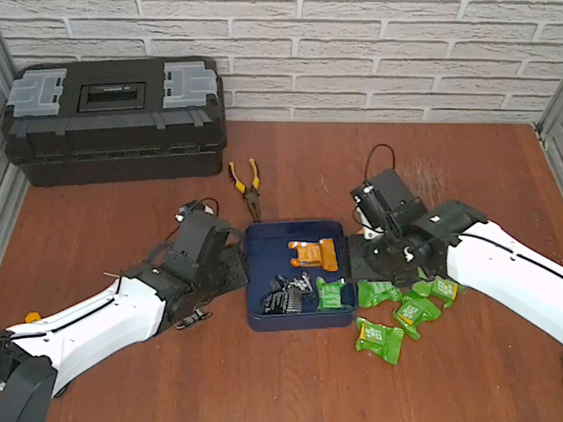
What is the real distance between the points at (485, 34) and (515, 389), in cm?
66.7
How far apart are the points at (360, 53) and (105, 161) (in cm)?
56.3
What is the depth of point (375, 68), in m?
1.161
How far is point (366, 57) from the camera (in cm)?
114.3
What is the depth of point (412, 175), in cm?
113.8
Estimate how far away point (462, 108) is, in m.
1.245
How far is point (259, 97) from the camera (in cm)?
121.7
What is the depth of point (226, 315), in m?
0.940
